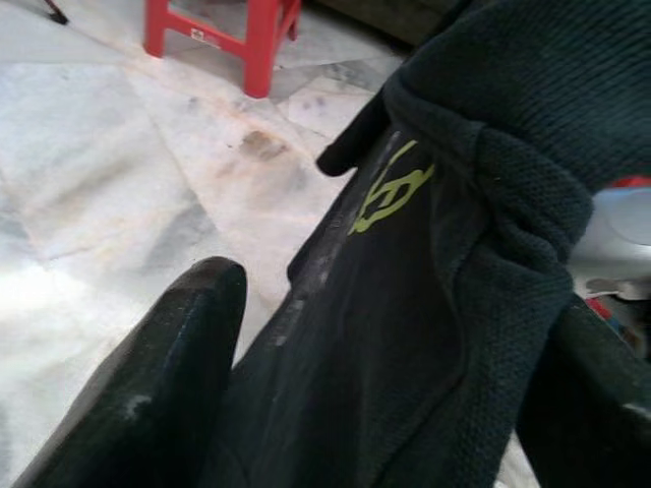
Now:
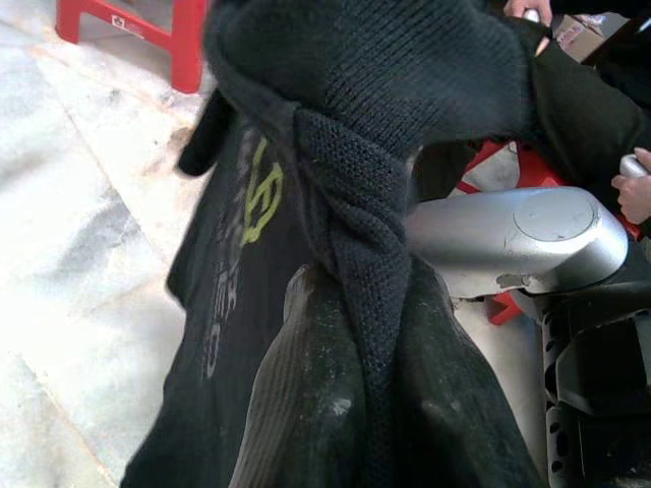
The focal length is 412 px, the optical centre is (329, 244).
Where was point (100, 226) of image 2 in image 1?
[180, 225]
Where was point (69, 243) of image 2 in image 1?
[154, 241]
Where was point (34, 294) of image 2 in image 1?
[124, 287]
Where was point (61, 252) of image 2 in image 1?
[147, 249]
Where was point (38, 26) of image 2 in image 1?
[128, 44]
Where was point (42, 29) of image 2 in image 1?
[132, 47]
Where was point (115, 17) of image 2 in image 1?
[194, 31]
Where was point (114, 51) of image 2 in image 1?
[192, 62]
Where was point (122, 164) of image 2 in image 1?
[200, 167]
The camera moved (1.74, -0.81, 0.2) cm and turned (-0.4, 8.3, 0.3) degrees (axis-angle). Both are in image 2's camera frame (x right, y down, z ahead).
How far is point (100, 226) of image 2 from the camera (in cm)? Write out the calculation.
Same point in image 1: (180, 225)
Lens distortion: small
Corrected for the turn = (180, 225) rotated by (0.4, -8.3, -0.3) degrees = (108, 222)
Disparity in x = 108 - 100 = 8 px, too small to triangulate
Estimated depth ≈ 82.6 cm
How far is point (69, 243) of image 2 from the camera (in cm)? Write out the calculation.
Same point in image 1: (154, 241)
Lens distortion: small
Corrected for the turn = (154, 241) rotated by (0.4, -8.3, -0.3) degrees = (78, 239)
Disparity in x = 78 - 69 = 9 px, too small to triangulate
Estimated depth ≈ 78.6 cm
